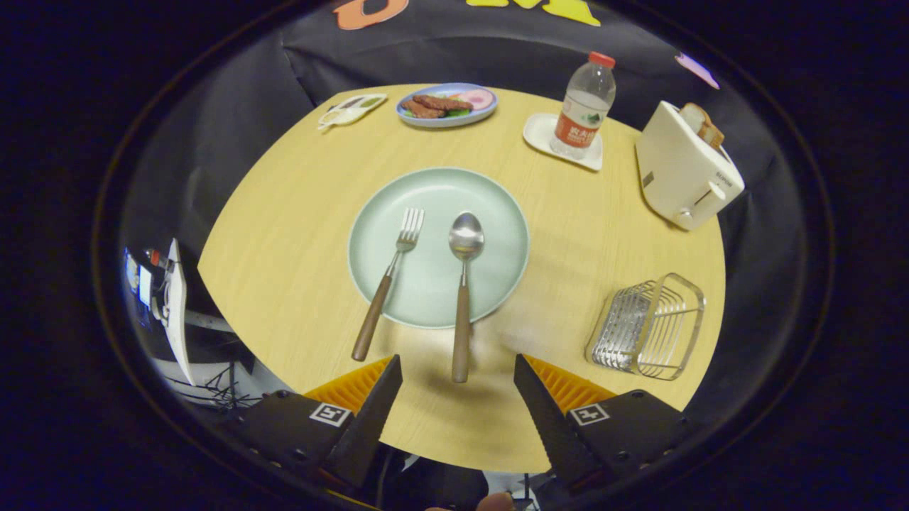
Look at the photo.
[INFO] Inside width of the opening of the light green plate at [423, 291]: 19.2 cm
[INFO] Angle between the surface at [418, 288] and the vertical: 87°
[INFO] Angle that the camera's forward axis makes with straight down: 21°
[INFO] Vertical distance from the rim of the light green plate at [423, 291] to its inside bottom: 2.1 cm
